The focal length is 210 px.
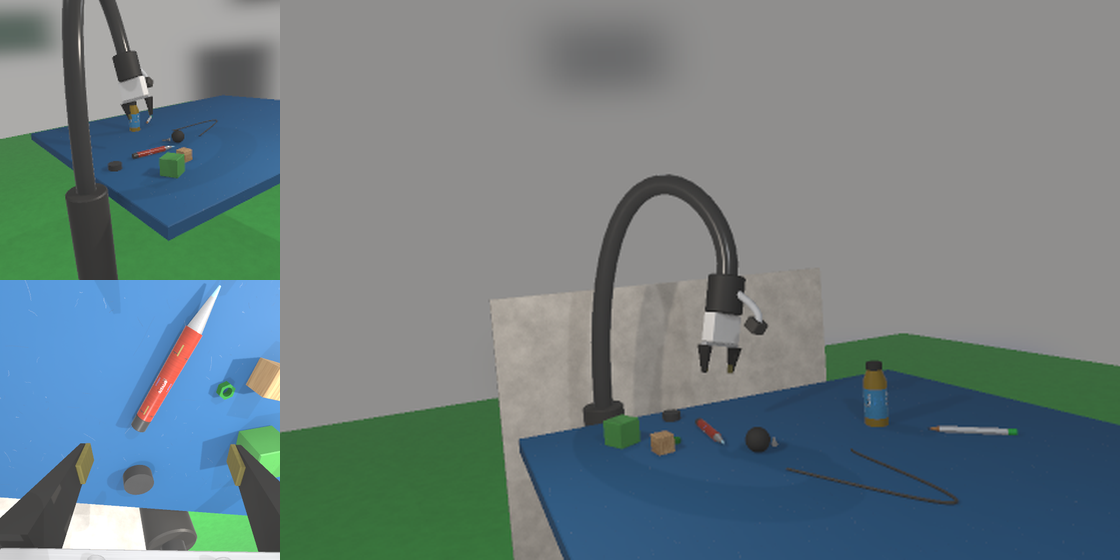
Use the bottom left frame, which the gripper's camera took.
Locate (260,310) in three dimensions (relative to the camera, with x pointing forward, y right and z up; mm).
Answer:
(187, 110, 99)

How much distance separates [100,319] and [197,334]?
79 millimetres

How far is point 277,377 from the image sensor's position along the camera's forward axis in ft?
0.63

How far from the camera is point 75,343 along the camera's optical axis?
18.2 centimetres

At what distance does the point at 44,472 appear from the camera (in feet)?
0.83

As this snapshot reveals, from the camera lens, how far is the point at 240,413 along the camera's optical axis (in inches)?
9.82

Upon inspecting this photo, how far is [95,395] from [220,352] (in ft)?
0.42

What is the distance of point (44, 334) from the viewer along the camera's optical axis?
175 millimetres

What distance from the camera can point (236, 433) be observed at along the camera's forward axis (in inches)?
10.49

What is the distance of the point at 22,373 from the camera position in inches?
7.46

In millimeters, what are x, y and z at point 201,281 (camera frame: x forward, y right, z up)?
(168, 49, 111)

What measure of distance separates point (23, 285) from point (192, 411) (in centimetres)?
18.3

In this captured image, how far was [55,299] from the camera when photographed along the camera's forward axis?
16.3 centimetres

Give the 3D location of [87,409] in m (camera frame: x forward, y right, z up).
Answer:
(0.217, -0.052, 0.011)

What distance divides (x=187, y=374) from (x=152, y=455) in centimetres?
10.8

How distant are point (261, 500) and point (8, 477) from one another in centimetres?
25.9

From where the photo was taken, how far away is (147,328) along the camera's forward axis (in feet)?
0.60
